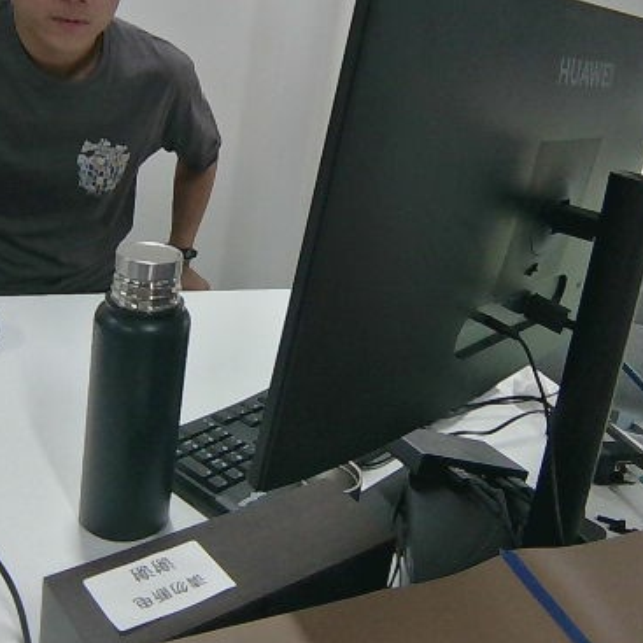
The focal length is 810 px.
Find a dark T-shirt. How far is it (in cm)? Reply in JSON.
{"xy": [9, 176], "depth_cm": 107.3}
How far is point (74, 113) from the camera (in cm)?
107.0
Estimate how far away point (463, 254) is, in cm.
54.7
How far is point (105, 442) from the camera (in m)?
0.596
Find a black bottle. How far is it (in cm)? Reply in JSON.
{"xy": [139, 347], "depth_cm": 57.0}
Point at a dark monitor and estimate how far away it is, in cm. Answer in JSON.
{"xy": [493, 97], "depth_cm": 50.1}
